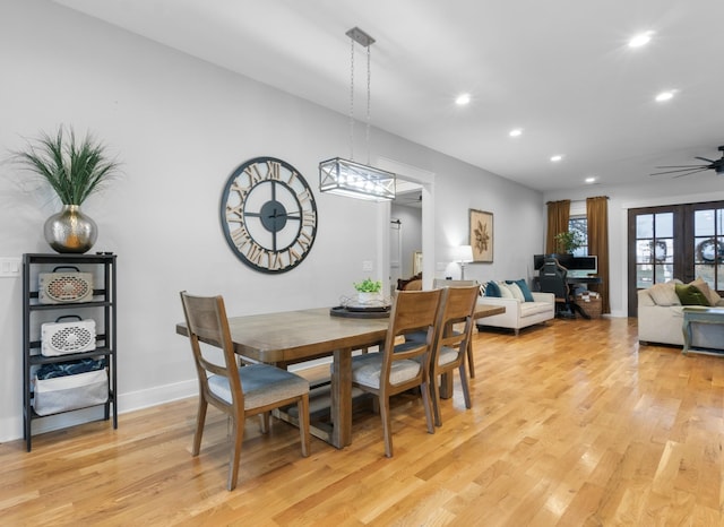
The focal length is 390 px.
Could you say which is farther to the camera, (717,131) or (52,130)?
(717,131)

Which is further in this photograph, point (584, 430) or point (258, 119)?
point (258, 119)

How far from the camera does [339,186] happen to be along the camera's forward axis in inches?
104

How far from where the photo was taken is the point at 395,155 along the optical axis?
16.0ft

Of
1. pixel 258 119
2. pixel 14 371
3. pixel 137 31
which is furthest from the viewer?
pixel 258 119

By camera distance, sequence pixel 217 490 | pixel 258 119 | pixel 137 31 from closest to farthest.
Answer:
pixel 217 490
pixel 137 31
pixel 258 119

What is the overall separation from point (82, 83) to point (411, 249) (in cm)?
754

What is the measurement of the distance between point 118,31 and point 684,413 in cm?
474

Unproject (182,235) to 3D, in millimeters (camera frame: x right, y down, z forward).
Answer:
(-1380, -213, 3016)

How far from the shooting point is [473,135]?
196 inches

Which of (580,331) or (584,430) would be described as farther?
(580,331)

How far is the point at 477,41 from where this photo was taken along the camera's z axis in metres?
2.88

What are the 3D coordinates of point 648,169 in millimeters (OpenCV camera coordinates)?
(4790, -1578, 6547)

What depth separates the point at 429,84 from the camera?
356cm

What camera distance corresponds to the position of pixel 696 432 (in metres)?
2.40

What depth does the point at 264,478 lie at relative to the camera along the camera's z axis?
1.87m

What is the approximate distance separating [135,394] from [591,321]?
714 centimetres

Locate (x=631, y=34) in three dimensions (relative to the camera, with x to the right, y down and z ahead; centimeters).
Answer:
(192, -163, 279)

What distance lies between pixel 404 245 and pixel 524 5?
6.86 metres

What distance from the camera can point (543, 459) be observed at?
6.76 ft

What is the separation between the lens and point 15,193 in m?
2.33

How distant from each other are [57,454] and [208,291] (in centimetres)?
138

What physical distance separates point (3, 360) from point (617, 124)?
19.6 feet
